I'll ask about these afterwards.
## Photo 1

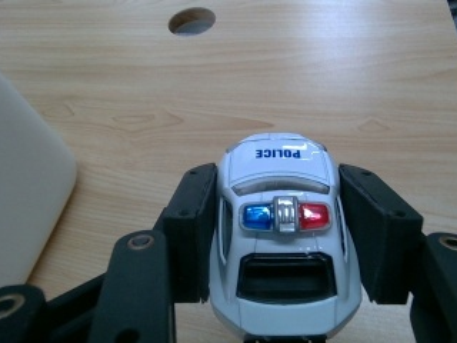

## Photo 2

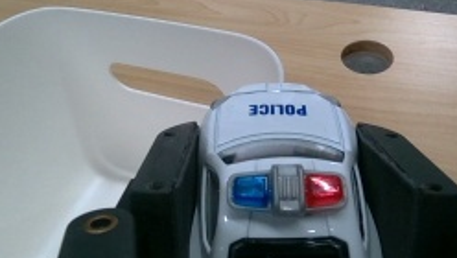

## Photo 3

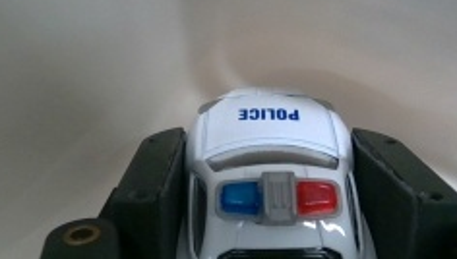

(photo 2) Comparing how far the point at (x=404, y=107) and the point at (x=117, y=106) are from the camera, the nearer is the point at (x=117, y=106).
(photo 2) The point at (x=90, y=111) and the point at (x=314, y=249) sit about 263 mm from each other.
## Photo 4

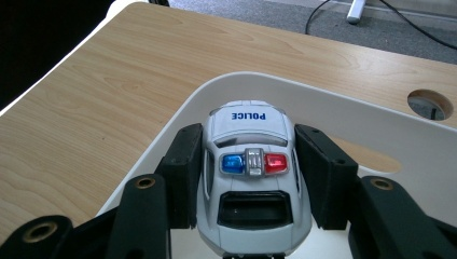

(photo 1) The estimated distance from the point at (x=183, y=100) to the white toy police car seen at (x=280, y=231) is 218 mm.
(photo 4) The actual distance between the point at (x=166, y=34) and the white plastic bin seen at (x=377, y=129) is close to 383 mm.
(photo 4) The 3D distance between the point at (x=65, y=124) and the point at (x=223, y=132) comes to 336 mm.
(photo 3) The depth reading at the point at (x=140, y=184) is 72 mm.
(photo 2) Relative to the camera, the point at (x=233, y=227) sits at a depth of 65 mm.
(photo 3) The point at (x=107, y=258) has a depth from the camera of 60 mm.
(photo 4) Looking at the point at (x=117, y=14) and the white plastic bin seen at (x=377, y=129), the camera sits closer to the white plastic bin seen at (x=377, y=129).
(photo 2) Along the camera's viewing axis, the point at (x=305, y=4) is 456 mm out.
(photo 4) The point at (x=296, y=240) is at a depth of 63 mm.
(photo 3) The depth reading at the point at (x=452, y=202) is 67 mm.
